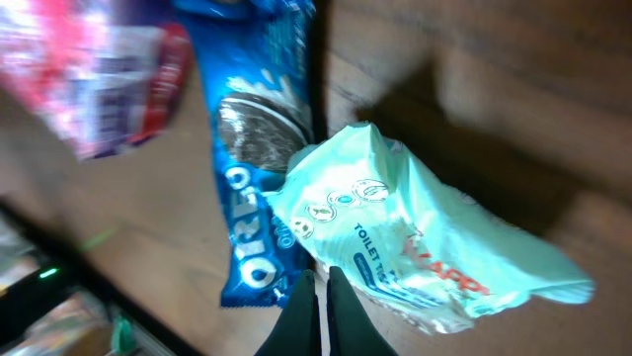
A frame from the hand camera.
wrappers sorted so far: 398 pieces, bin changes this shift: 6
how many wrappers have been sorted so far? 398 pieces have been sorted so far.
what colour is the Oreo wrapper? Blue
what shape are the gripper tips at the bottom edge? Tapered, narrowing to points
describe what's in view A dark gripper points at a few crumpled packets on a brown wood-look surface, with blurry items off to the left.
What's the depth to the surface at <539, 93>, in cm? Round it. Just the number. 11
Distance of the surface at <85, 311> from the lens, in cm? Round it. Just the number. 48
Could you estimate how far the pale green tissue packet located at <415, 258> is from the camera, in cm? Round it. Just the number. 13
